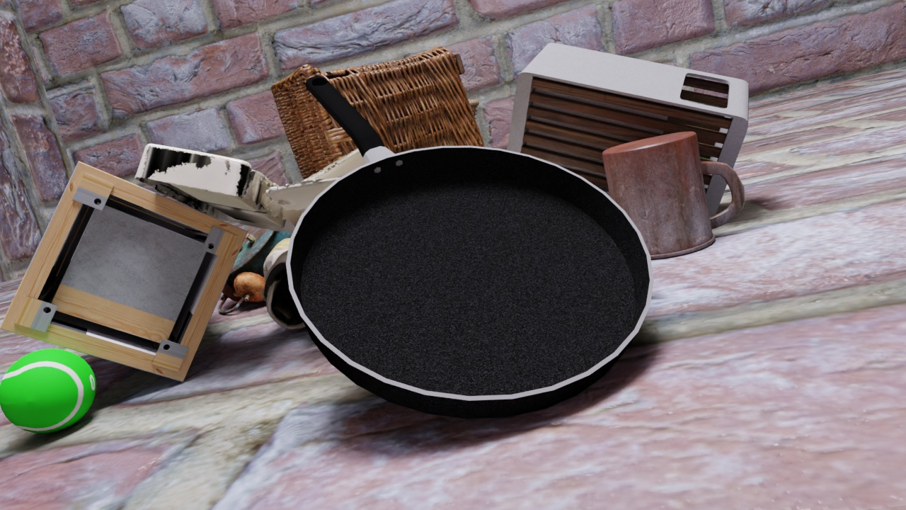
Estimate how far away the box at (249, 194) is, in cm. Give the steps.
Edge pixels: (142, 156), (364, 163)
Physical size: about 19.6 cm
Size in the image = sqrt((364 - 142)^2 + (163 - 156)^2) = 222 px
Focal length: about 650 px
Distance = focal length * physical size / size in the image = 650 * 19.6 / 222 = 57.4 cm
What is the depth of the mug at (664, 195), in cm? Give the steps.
Edge pixels: (615, 202), (736, 172)
Physical size: about 11.8 cm
Size in the image = sqrt((736 - 615)^2 + (202 - 172)^2) = 125 px
Distance = focal length * physical size / size in the image = 650 * 11.8 / 125 = 61.4 cm
